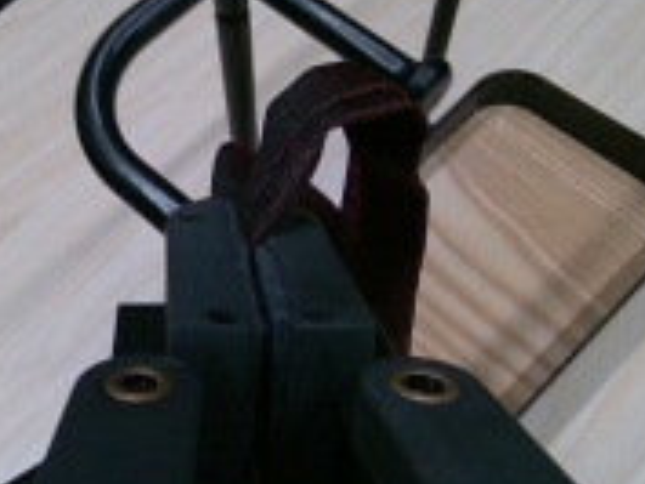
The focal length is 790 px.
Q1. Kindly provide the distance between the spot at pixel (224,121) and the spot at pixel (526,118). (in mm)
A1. approximately 134 mm

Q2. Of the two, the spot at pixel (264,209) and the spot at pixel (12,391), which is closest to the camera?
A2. the spot at pixel (264,209)

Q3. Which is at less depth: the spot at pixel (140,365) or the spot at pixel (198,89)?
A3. the spot at pixel (140,365)

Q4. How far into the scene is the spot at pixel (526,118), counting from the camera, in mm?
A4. approximately 360 mm

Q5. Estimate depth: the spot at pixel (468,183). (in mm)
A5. approximately 346 mm

